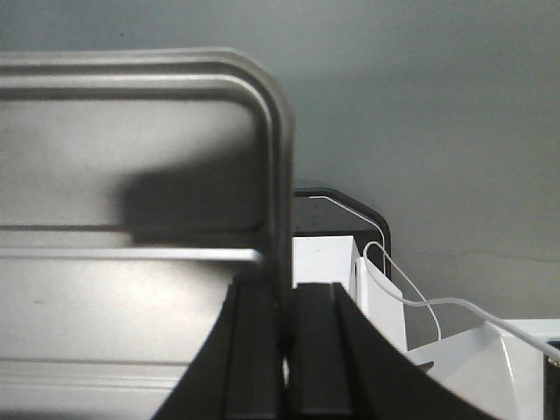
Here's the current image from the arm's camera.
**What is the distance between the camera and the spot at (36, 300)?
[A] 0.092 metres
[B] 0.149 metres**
B

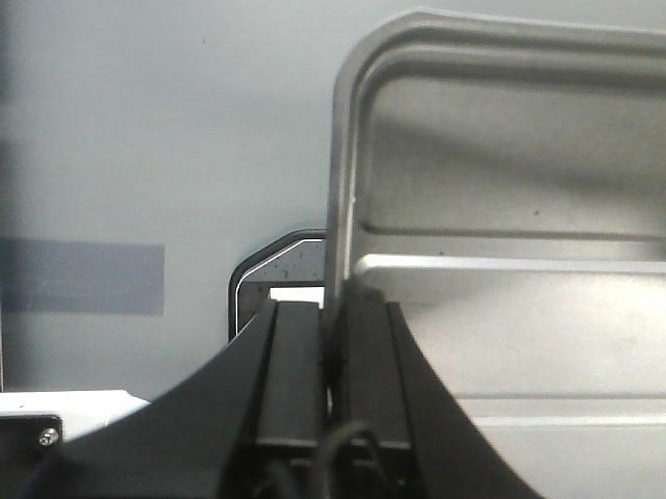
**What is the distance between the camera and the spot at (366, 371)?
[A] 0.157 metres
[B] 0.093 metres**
B

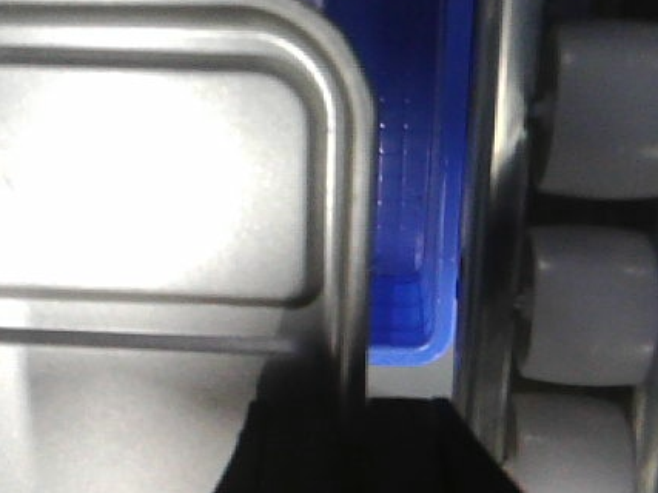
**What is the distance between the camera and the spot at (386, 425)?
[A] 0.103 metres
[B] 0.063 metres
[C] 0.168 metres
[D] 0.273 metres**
A

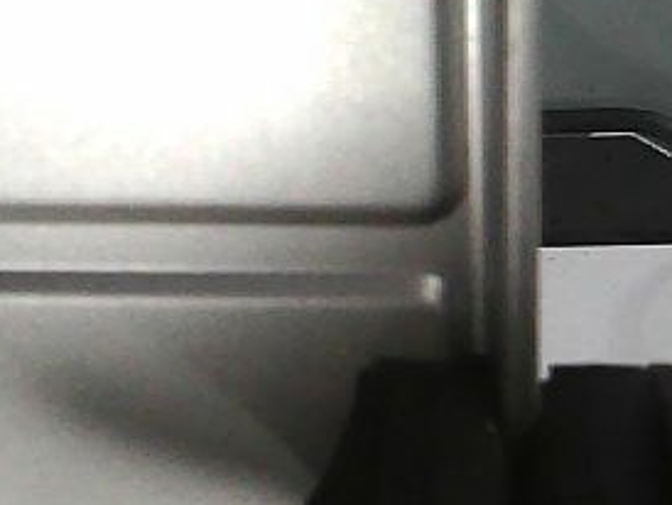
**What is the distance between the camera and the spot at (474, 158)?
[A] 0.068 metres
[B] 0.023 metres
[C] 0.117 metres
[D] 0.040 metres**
C

